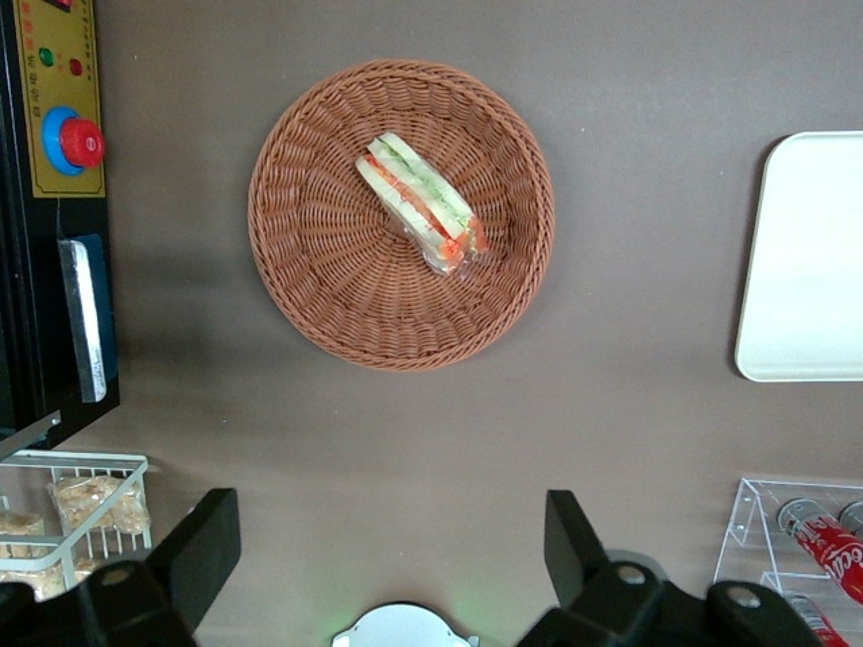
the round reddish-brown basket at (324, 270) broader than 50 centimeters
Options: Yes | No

No

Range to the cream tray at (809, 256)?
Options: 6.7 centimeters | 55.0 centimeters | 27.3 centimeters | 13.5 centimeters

55.0 centimeters

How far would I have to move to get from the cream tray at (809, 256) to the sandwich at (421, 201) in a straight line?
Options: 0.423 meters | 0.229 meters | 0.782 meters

0.423 meters

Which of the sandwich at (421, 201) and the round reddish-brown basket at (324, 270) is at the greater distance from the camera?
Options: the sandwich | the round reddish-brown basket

the round reddish-brown basket

